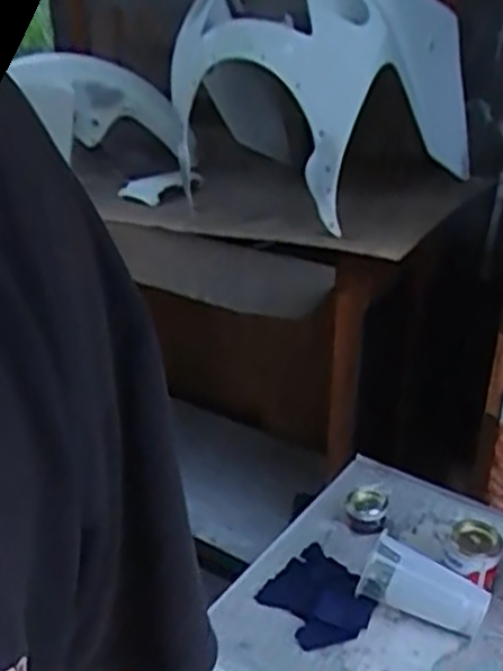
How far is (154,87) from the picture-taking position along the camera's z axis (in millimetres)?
1668

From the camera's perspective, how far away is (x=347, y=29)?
128.9 cm

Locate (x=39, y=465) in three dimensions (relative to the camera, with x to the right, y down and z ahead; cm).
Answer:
(-6.7, 4.2, 27.8)

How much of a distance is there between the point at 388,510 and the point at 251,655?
33.5 centimetres

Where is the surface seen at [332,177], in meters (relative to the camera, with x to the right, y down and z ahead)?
(0.123, -0.237, 1.323)

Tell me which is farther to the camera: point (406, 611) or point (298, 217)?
point (298, 217)

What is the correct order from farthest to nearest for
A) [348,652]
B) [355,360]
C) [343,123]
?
[355,360], [343,123], [348,652]

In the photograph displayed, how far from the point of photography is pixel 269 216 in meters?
1.578

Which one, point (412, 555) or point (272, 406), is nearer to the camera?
point (412, 555)

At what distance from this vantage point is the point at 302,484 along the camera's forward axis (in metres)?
2.000

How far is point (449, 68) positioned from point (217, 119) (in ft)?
1.422

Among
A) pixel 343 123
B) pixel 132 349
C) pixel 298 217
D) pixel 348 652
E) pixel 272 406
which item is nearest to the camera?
pixel 132 349

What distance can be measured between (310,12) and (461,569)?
818 millimetres

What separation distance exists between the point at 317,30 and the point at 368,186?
23.7 cm

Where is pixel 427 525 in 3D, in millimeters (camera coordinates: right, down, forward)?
(249, 269, 1198)

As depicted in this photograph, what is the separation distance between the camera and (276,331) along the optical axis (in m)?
1.863

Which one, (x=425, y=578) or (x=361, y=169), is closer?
(x=425, y=578)

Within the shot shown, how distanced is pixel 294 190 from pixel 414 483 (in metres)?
0.613

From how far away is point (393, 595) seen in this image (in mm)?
1040

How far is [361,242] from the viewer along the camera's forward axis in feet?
4.570

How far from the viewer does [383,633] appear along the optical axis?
39.85 inches

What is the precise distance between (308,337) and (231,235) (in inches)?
10.55

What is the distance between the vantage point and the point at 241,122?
1.634m
